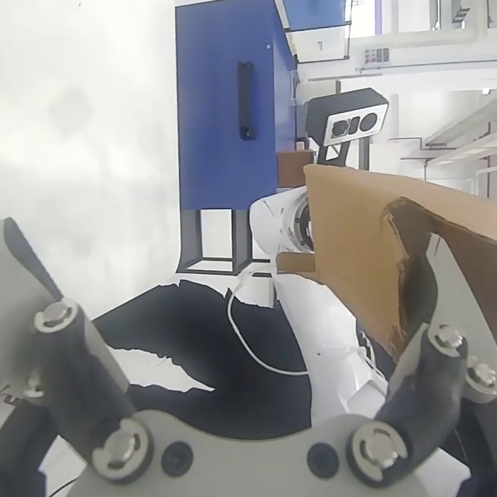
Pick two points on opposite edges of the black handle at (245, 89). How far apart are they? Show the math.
Physical span ≈ 14.3 cm
Endpoints: (245, 61), (247, 140)
Apparent span = sqrt((247 - 245)^2 + (140 - 61)^2) = 79 px
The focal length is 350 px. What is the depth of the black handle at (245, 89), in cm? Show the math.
Depth = focal length * physical span / apparent span = 350 * 14.3 / 79 = 63.4 cm
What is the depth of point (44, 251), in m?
0.313
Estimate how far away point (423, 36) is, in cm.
546.0
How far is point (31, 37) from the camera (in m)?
0.296
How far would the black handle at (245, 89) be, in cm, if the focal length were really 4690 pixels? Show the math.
Depth = focal length * physical span / apparent span = 4690 * 14.3 / 79 = 848.9 cm
